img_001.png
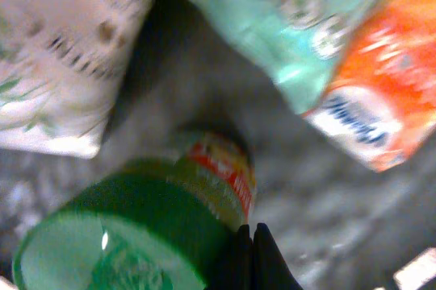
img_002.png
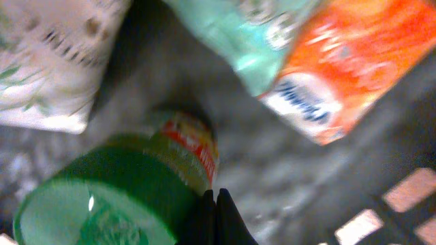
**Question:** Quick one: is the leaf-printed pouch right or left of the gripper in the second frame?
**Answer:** left

